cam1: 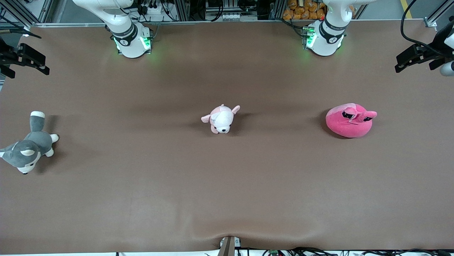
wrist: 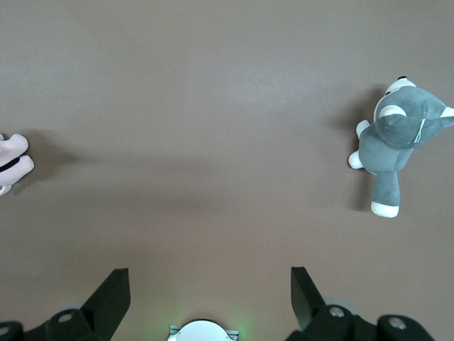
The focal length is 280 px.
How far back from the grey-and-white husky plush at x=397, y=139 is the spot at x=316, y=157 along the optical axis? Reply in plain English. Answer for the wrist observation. My estimate is 139 millimeters.
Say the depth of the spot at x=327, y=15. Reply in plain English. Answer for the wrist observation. About 590 millimeters from the camera.
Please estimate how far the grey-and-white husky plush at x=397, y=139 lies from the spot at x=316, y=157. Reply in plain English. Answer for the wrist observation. 179 millimeters or so.
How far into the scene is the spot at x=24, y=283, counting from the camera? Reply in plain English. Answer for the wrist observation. Depth: 708 millimeters.
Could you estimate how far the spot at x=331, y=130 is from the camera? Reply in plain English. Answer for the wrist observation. Close to 635 millimeters.
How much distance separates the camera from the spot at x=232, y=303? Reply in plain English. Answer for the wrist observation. 717 millimeters.
